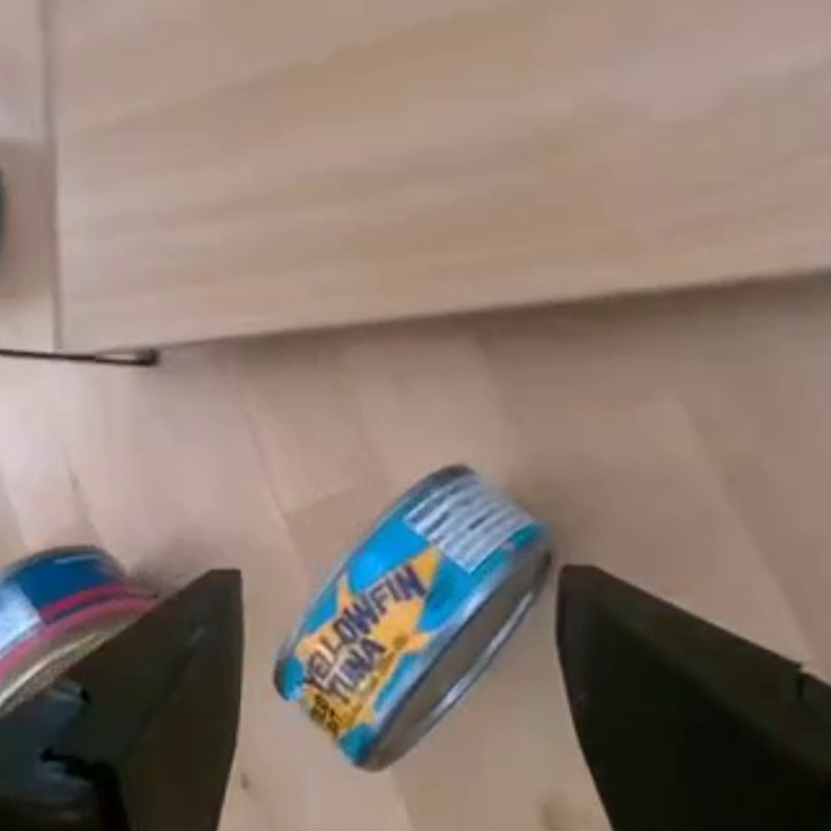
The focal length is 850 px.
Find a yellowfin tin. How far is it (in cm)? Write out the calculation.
Position in the image: (407, 612)
Edges: (320, 727), (509, 500)
Size in the image = √((509 - 320)² + (727 - 500)²) = 295 px
Actual size ≈ 7.6 cm
Depth = focal length · actual size / size in the image = 850 · 7.6 / 295 = 21.9 cm
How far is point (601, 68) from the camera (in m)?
0.20
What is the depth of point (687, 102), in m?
0.20
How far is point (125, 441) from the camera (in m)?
0.36
